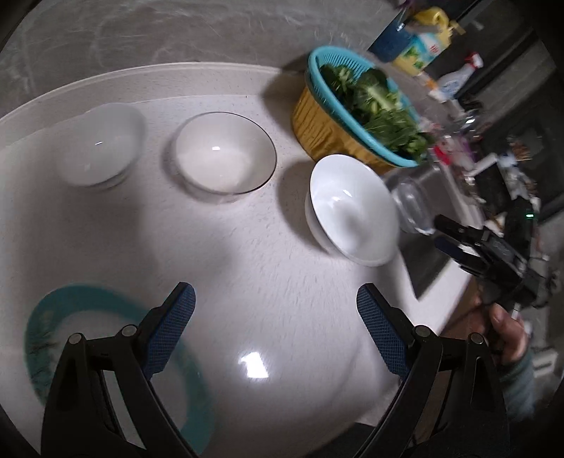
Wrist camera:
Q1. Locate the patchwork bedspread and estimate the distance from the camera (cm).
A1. not in this picture

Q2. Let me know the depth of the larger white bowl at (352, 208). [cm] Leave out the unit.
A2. 35.4

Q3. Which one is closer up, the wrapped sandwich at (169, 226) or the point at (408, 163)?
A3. not visible

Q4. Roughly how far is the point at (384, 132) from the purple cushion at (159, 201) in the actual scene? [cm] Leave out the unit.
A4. not in view

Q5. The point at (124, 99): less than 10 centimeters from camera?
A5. no

